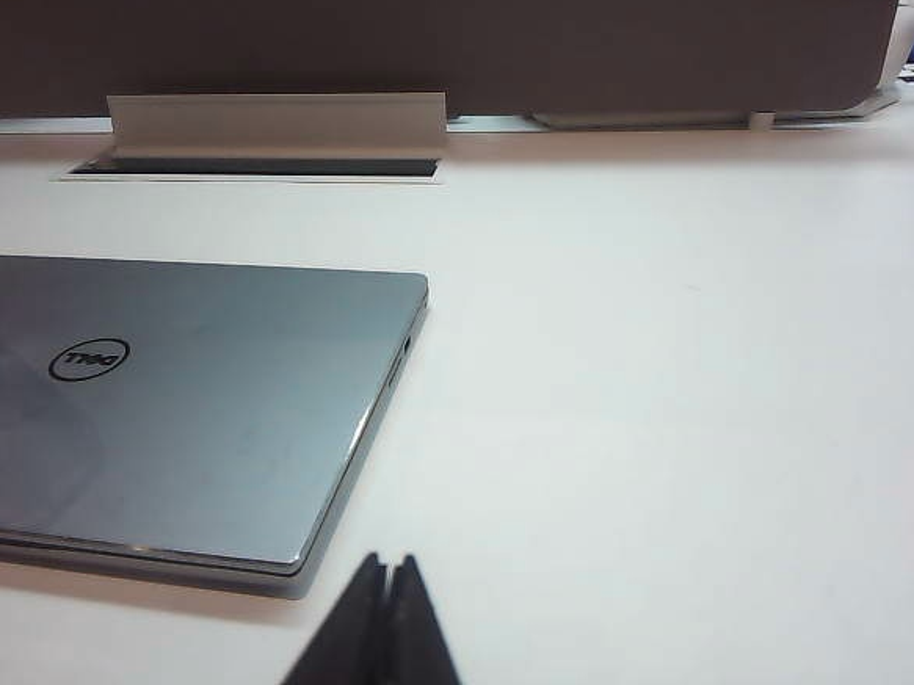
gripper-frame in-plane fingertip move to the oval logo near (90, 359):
left by 19.5 cm; down by 14.4 cm
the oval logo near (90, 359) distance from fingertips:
34.6 cm
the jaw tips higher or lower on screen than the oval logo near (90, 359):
lower
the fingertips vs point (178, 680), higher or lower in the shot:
higher
